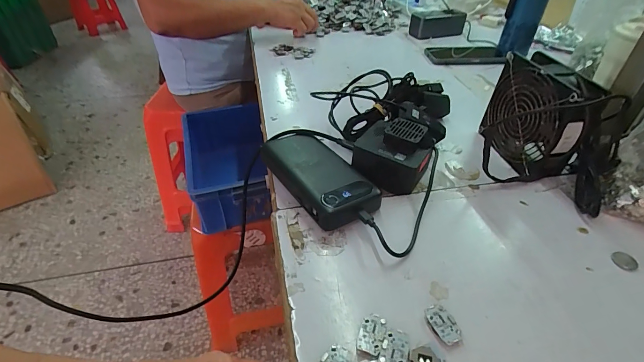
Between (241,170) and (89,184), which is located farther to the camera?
(89,184)

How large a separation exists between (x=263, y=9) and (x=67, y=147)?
70.35 inches

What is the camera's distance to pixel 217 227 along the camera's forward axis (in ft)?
2.374

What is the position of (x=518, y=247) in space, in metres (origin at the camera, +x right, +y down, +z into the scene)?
(0.187, 0.064, 0.319)

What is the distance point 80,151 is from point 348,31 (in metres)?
1.795

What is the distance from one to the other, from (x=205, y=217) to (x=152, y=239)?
31.98 inches

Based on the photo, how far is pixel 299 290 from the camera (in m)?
0.277

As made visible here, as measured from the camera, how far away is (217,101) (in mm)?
987

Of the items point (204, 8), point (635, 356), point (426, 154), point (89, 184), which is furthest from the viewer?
point (89, 184)

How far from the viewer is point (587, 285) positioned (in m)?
0.289

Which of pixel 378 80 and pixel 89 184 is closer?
pixel 378 80

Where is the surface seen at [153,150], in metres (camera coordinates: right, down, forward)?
(-0.613, -0.111, 1.218)

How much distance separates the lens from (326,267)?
29.5 centimetres

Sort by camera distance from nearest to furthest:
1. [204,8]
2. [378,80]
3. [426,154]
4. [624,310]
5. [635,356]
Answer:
[635,356], [624,310], [426,154], [378,80], [204,8]

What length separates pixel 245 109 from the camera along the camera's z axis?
2.979ft

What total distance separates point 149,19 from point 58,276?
1051mm

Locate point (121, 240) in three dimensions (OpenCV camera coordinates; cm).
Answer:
(-81.6, 24.1, 136.7)

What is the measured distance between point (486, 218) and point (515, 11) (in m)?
0.542

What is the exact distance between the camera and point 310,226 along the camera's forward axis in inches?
13.03

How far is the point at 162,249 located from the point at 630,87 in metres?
1.406

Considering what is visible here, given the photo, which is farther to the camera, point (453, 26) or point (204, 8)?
point (453, 26)

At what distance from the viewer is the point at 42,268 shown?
1262mm

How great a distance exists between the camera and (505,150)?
44.4 cm
